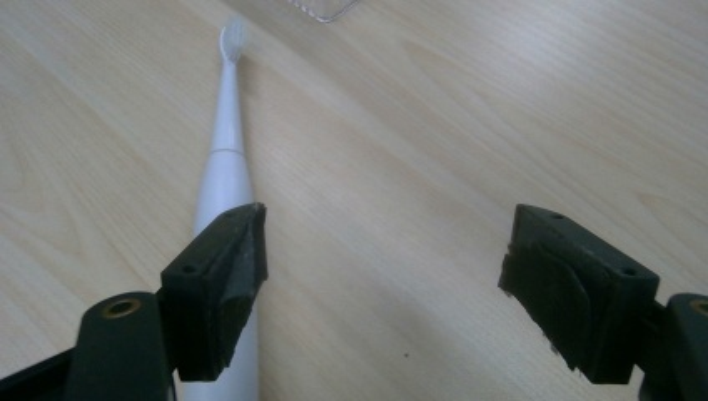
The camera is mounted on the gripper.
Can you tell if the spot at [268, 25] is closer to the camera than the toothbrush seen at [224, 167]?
No.
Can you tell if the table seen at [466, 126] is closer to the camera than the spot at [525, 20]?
Yes.
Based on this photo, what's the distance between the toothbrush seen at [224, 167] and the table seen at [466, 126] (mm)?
124 millimeters.
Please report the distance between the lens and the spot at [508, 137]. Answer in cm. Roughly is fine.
19 centimeters.
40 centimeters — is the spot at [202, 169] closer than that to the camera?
Yes.
